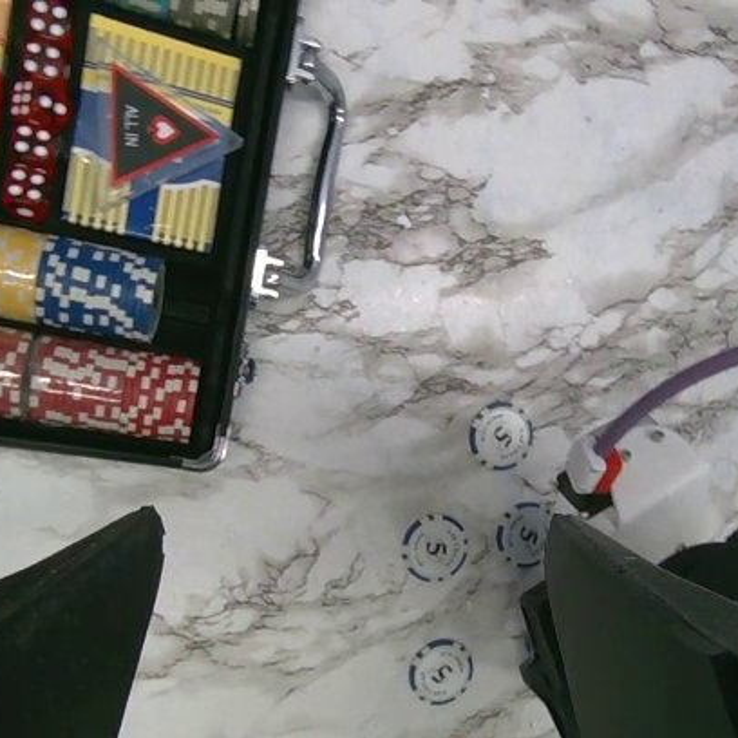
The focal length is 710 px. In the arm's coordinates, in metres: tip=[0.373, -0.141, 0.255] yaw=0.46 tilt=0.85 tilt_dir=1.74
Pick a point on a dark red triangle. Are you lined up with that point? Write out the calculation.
Dark red triangle: at (161, 131)
Going straight down, the gripper lands at: (233, 448)
Gap right in the image ~ -0.033 m
Gap up in the image ~ 0.145 m
Image right, in the arm's axes = (cos(yaw), sin(yaw)) = (cos(0.46), sin(0.46)) = (0.896, 0.444)
Image up, in the arm's axes = (-sin(yaw), cos(yaw)) = (-0.444, 0.896)
Move = gap right * image right + gap up * image up = -0.033 * (0.896, 0.444) + 0.145 * (-0.444, 0.896) = (-0.094, 0.115) m
New position = tip + move = (0.373, -0.141) + (-0.094, 0.115) = (0.279, -0.026) m
Length of the move = sqrt((-0.094)**2 + 0.115**2) = 0.149 m
Lined up (within 0.02 m)? 0.149 >= 0.02, so no
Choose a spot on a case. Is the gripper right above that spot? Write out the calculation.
Case: at (261, 163)
Going straight down, the gripper lands at: (233, 448)
Gap right in the image ~ 0.011 m
Gap up in the image ~ 0.136 m
Image right, in the arm's axes = (cos(yaw), sin(yaw)) = (cos(0.46), sin(0.46)) = (0.896, 0.444)
Image up, in the arm's axes = (-sin(yaw), cos(yaw)) = (-0.444, 0.896)
Move = gap right * image right + gap up * image up = 0.011 * (0.896, 0.444) + 0.136 * (-0.444, 0.896) = (-0.051, 0.127) m
New position = tip + move = (0.373, -0.141) + (-0.051, 0.127) = (0.322, -0.014) m
Length of the move = sqrt((-0.051)**2 + 0.127**2) = 0.137 m
Lined up (within 0.02 m)? 0.137 >= 0.02, so no
